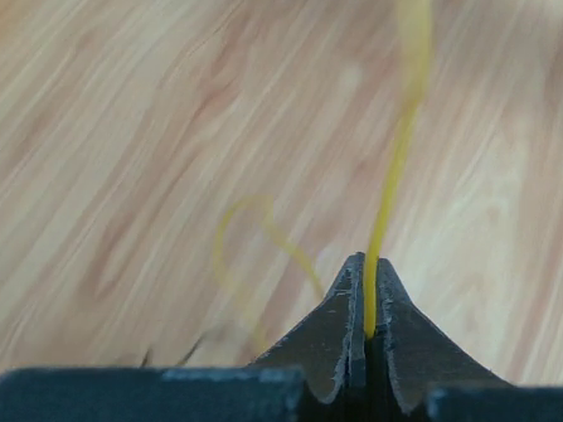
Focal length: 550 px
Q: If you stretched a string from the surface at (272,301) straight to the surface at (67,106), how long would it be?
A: 17.2 centimeters
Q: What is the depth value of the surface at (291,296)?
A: 31.5 centimeters
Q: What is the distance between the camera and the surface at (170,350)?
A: 30.4 centimeters
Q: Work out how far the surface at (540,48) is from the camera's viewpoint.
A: 38.0 centimeters
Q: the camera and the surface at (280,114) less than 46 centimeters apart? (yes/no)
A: yes
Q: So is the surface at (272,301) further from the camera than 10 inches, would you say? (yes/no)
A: yes
